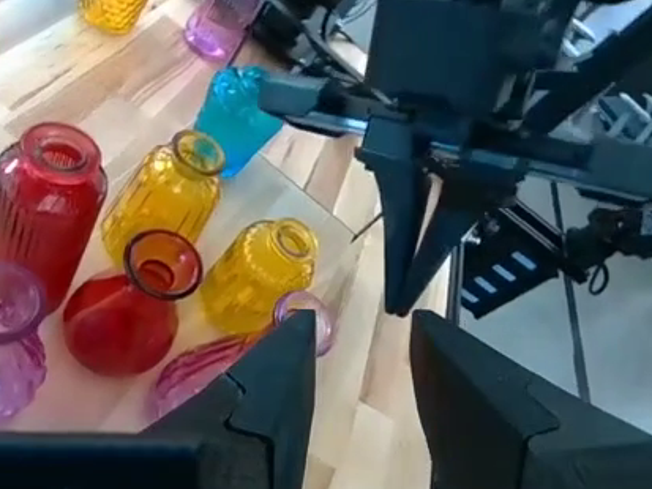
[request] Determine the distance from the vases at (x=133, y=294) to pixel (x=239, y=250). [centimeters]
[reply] 8 cm
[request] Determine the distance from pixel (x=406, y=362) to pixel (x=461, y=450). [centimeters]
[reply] 48 cm
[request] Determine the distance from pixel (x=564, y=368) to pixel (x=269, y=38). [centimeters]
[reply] 219 cm
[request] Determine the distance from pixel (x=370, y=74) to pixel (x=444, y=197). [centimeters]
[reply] 7 cm
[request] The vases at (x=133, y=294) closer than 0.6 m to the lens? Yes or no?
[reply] yes
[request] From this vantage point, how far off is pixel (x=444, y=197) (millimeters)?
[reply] 228 mm
